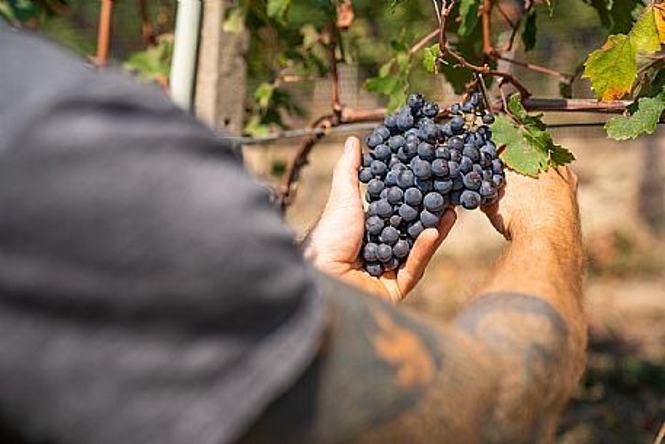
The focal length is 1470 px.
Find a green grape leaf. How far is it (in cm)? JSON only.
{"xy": [527, 141], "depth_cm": 117.8}
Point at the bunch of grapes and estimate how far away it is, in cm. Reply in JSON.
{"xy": [424, 173], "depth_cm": 111.5}
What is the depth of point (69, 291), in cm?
76.8
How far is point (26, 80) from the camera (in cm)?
77.6
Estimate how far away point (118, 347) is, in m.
0.776
